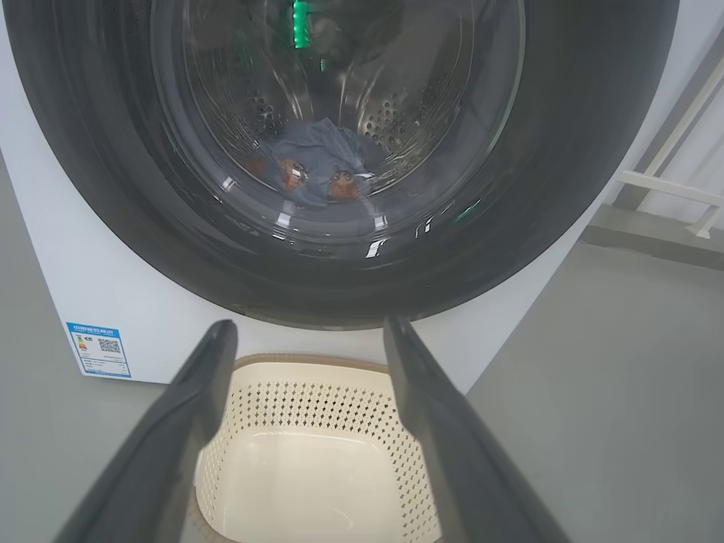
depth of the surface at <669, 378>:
809 millimeters
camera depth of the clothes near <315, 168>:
420 millimeters
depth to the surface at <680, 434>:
687 millimeters
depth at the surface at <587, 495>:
549 millimeters
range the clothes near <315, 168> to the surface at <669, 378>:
862 millimeters
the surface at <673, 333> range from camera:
953 millimeters
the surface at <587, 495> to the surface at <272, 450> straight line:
453 millimeters
